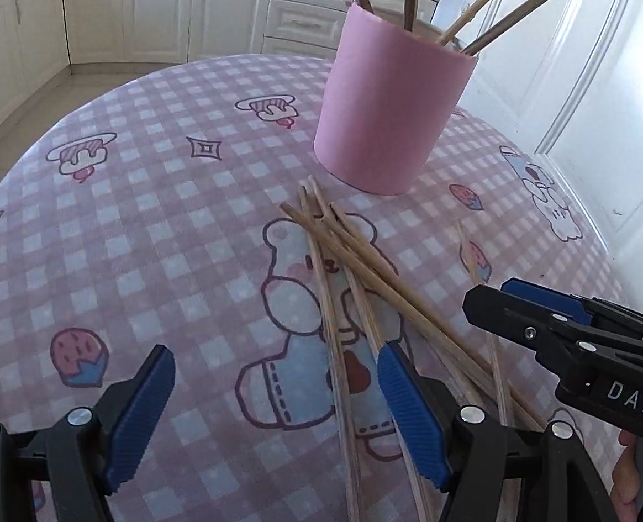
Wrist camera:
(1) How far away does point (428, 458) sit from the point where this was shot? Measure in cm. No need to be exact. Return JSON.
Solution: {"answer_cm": 7}
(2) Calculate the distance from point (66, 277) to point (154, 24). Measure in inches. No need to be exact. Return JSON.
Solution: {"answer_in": 74}
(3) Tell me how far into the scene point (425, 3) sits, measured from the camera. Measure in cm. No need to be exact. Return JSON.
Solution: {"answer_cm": 128}
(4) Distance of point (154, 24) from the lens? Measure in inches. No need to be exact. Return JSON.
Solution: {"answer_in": 52}
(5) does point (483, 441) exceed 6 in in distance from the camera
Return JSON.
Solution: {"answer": false}
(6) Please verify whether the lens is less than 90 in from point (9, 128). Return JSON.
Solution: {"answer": true}
